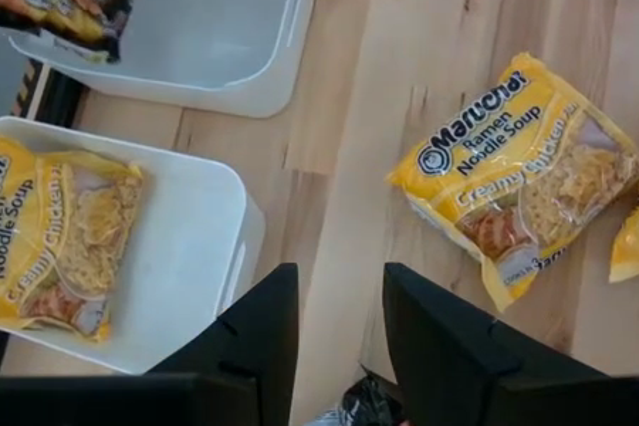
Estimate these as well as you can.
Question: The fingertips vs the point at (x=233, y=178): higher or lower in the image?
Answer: Lower.

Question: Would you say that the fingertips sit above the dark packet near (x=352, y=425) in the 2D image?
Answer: Yes.

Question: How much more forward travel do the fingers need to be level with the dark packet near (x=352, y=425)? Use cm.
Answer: 9.5 centimetres.

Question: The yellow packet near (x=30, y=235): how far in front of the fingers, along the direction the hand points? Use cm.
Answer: 17.5 centimetres.

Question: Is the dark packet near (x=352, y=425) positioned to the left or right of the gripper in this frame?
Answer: Right.

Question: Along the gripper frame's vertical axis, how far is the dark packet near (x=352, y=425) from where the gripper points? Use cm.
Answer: Down by 14.0 centimetres.

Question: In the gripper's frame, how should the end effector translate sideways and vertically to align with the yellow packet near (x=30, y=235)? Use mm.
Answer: Left by 183 millimetres, down by 64 millimetres.

